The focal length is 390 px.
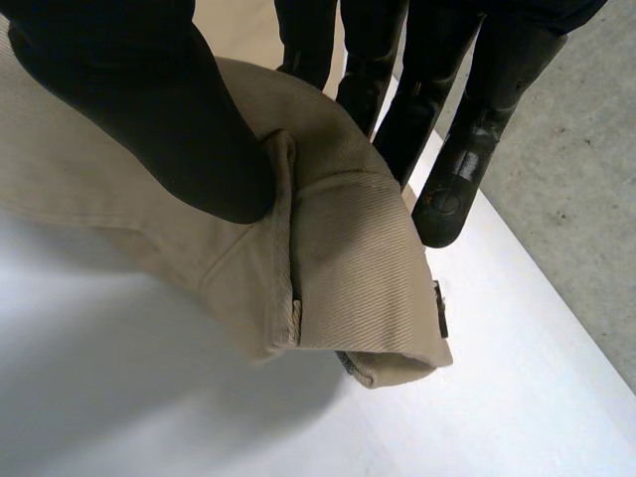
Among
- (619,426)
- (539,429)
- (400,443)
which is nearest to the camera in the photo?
(400,443)

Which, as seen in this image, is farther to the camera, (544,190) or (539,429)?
(544,190)

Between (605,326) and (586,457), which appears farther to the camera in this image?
(605,326)

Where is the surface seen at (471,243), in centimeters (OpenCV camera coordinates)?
(21.3, 1.2, 53.1)

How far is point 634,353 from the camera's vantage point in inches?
23.42

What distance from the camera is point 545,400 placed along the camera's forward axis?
40.0cm

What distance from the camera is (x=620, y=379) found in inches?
23.60

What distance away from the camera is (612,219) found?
1.917 ft

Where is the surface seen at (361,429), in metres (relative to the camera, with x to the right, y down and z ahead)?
(0.029, 0.119, 0.238)

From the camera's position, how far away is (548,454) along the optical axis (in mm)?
341

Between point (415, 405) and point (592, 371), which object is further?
point (592, 371)

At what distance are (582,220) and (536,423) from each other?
38.4cm

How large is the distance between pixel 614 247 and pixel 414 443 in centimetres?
52.8

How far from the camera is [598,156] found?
1.915 ft

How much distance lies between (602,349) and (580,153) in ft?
1.02

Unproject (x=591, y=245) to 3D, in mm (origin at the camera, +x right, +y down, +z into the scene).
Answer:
(434, 17, 607)

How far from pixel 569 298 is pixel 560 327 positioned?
0.324 ft

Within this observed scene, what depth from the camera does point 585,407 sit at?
0.46 metres

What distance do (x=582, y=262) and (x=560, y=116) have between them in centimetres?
23.3

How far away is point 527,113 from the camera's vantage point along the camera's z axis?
2.074 ft

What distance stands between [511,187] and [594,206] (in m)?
0.12

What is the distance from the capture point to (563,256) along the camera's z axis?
632 mm

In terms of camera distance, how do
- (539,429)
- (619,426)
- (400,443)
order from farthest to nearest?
1. (619,426)
2. (539,429)
3. (400,443)
